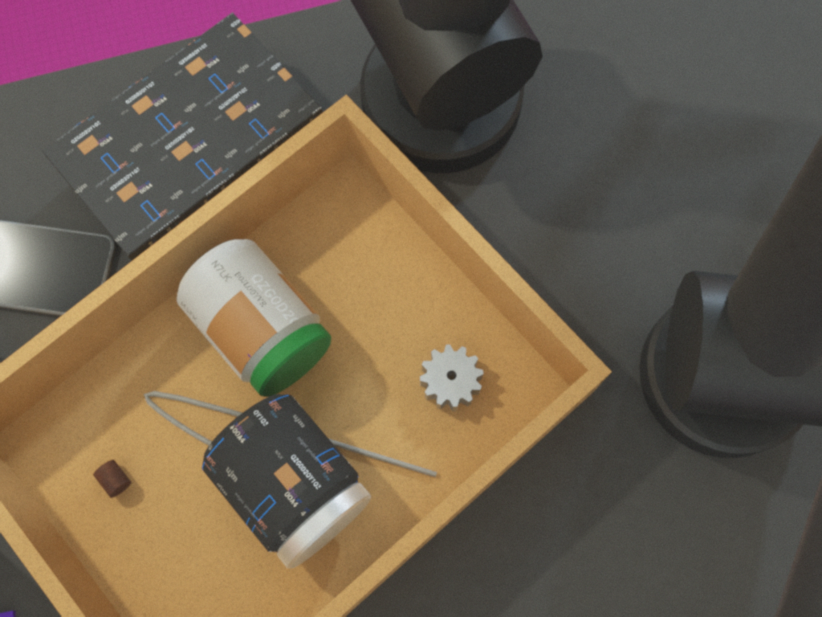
Distance of the jar at (284, 478) from camera < 30cm?

No

What's the depth of the cylinder at (111, 478) in this frame in cm? Just the number.

71.3

distance from the cylinder at (111, 478) to the surface at (726, 172) in cm? Just the number.

56.5

Find out if the box at (181, 134) is farther than 40cm from the camera

Yes

Find the depth of the gear at (456, 369). Report lengths in cm. Just the number.

73.0

Need depth of the surface at (538, 317) from the camera. Report lengths in cm. Just the number.

69.0

How far off is the surface at (287, 269) from whoever took this picture in cm? Just the number.

77.9

How far would I have to move to get from the jar at (284, 478) to the surface at (287, 269) in a straight line in cm? Just the number.

20.3

